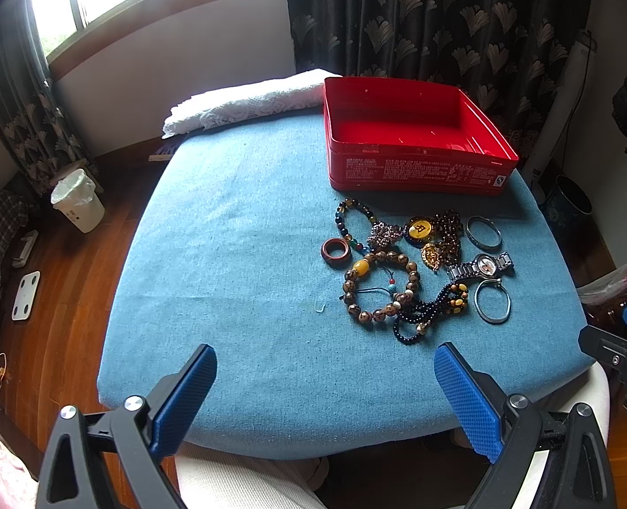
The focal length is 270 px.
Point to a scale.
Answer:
(25, 296)

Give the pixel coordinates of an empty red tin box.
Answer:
(414, 162)

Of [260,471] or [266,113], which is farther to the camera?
[266,113]

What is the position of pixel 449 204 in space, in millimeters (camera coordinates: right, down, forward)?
(169, -64, 305)

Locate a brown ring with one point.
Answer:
(337, 253)

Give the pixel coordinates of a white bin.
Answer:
(78,202)

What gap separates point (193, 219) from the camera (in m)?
0.314

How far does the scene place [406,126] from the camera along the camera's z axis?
41.0 centimetres

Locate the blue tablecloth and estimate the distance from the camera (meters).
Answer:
(237, 241), 0.287 meters

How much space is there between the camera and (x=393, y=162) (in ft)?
0.930

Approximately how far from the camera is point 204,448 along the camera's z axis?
8.26 inches

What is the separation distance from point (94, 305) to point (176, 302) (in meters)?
0.974

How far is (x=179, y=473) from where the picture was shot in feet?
0.635

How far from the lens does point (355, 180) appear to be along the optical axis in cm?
30.7

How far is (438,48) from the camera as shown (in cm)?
72.1

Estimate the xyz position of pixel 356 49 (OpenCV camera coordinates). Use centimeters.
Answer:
(13.9, -72.4, 74.3)

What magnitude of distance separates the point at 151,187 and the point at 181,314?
1.240 metres

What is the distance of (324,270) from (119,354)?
9.41 inches

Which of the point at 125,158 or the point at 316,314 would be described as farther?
the point at 125,158

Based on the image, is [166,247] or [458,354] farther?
[166,247]

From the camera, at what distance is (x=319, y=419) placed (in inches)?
7.28

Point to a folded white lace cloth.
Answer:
(242,102)

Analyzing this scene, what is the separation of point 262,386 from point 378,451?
0.553 metres
